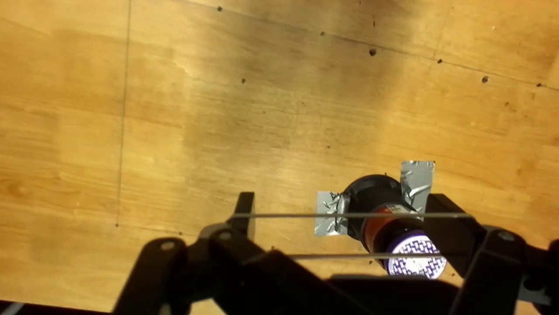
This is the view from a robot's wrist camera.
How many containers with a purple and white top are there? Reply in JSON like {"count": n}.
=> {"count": 1}
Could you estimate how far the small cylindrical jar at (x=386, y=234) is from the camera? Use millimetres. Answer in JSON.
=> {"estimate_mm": 346}
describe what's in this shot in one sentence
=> A black gripper is over a worn wooden surface, next to a small container with a purple and white patterned lid and a round black piece held down with silver tape.
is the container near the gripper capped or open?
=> It's capped, with its patterned lid on.
